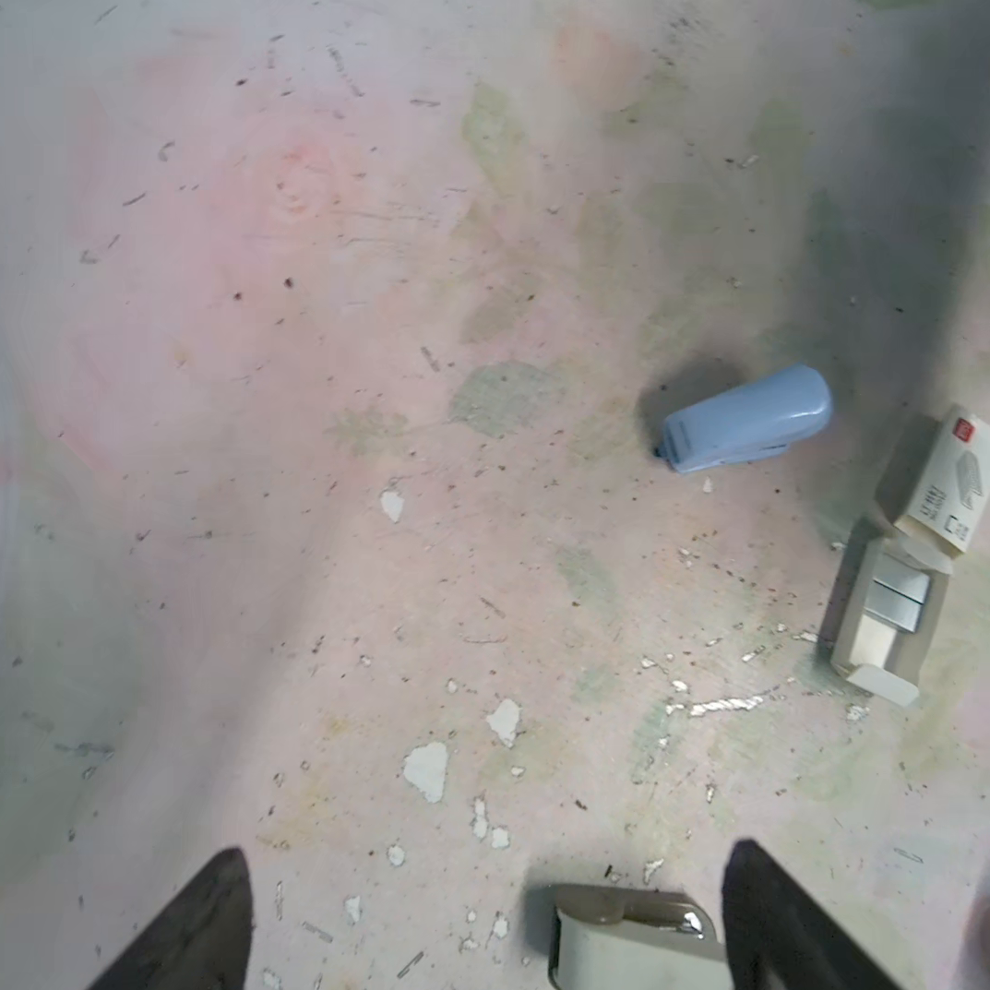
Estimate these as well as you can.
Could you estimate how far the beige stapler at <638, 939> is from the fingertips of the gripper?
roughly 0.171 m
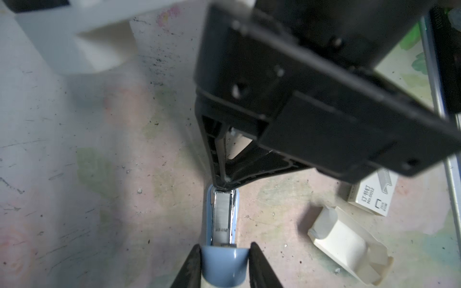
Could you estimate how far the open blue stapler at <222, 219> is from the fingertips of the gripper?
roughly 0.044 m
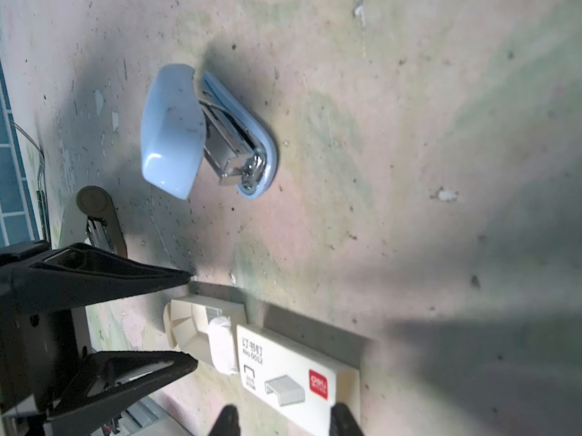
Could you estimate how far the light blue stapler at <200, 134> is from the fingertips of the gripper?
roughly 0.087 m
